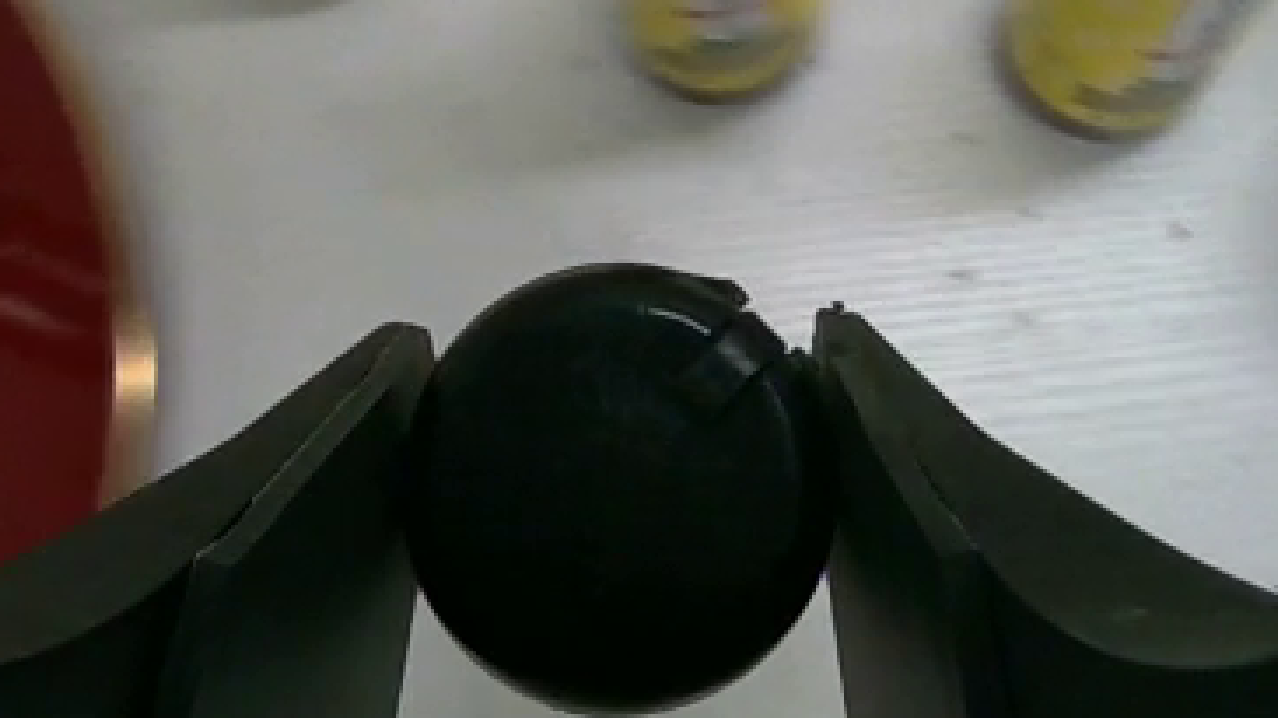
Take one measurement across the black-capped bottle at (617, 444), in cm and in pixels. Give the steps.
True size ≈ 4.2 cm
Edge pixels: (617, 264), (617, 716)
Apparent size = 716 − 264 = 452 px
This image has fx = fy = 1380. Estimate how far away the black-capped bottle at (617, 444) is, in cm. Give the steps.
Depth = focal length × true size ÷ apparent size = 1380 × 4.2 ÷ 452 = 12.8 cm
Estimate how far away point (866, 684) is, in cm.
11.3
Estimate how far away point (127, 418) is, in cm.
26.9
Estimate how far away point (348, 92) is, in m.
0.310
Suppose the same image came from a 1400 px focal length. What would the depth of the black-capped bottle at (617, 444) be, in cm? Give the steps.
Depth = focal length × true size ÷ apparent size = 1400 × 4.2 ÷ 452 = 13.0 cm
